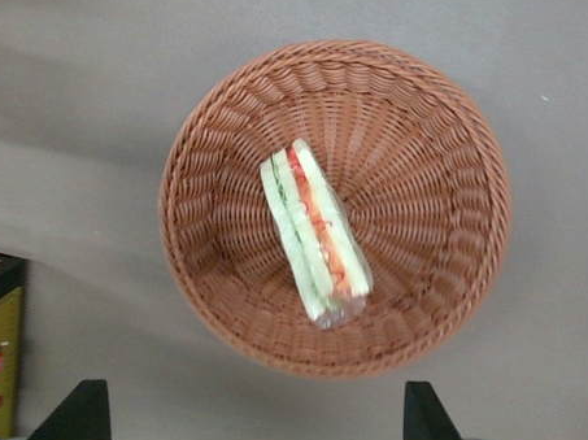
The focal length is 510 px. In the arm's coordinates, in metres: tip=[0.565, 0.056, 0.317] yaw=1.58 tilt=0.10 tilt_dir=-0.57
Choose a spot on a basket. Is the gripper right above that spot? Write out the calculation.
Basket: pixel (403, 143)
Going straight down, the gripper lands at: (297, 218)
Gap right in the image ≈ 0.088 m
Gap up in the image ≈ 0.052 m
Image right, in the arm's axes = (cos(yaw), sin(yaw)) = (cos(1.58), sin(1.58)) = (-0.009, 1.000)
Image up, in the arm's axes = (-sin(yaw), cos(yaw)) = (-1.000, -0.009)
Move = gap right × image right + gap up × image up = 0.088 × (-0.009, 1.000) + 0.052 × (-1.000, -0.009) = (-0.053, 0.088) m
Goal = tip + move = (0.565, 0.056) + (-0.053, 0.088) = (0.512, 0.144) m
Distance to move = √((-0.053)² + 0.088²) = 0.103 m
Lined up (within 0.02 m)? 0.103 ≥ 0.02, so no
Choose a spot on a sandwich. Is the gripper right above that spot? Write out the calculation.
Sandwich: pixel (330, 271)
Going straight down, the gripper lands at: (297, 218)
Gap right in the image ≈ 0.025 m
Gap up in the image ≈ -0.032 m
Image right, in the arm's axes = (cos(yaw), sin(yaw)) = (cos(1.58), sin(1.58)) = (-0.009, 1.000)
Image up, in the arm's axes = (-sin(yaw), cos(yaw)) = (-1.000, -0.009)
Move = gap right × image right + gap up × image up = 0.025 × (-0.009, 1.000) + (-0.032) × (-1.000, -0.009) = (0.032, 0.025) m
Goal = tip + move = (0.565, 0.056) + (0.032, 0.025) = (0.597, 0.081) m
Distance to move = √(0.032² + 0.025²) = 0.041 m
Lined up (within 0.02 m)? 0.041 ≥ 0.02, so no
